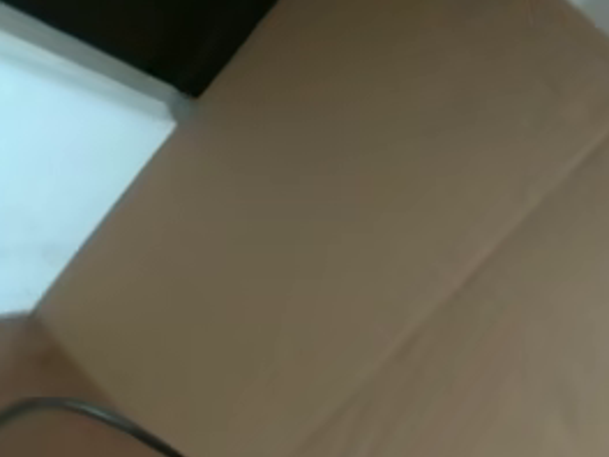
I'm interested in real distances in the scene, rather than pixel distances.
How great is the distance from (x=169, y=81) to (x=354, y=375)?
44.8 centimetres

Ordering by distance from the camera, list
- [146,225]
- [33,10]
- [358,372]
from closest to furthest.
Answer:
[33,10]
[358,372]
[146,225]

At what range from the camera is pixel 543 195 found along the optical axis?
0.916 m

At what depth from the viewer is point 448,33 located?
3.088 feet

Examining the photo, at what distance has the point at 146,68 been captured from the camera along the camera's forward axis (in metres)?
0.917

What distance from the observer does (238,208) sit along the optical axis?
3.287ft

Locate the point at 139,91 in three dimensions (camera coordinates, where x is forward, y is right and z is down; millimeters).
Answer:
(881, -195, -160)

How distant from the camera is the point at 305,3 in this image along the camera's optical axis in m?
0.984

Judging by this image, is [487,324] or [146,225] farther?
[146,225]

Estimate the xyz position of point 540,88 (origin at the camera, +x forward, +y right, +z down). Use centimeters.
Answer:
(91.7, 27.1, -16.0)

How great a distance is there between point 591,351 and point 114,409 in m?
0.630

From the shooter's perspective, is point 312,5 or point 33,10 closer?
point 33,10

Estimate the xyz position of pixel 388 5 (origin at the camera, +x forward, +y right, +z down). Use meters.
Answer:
(0.959, 0.100, -0.270)

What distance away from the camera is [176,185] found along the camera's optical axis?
102.2 cm

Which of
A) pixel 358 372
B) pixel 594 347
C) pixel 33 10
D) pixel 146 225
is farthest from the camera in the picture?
pixel 146 225

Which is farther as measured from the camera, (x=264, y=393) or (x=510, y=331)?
(x=264, y=393)

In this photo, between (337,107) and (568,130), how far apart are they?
273mm

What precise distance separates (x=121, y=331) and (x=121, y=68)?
38.1 cm

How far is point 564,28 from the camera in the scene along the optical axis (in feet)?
2.995

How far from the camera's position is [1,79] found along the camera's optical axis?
65.7 centimetres

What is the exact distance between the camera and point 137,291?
40.82 inches

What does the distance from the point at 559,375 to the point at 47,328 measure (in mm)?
702

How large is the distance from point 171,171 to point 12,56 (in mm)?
385
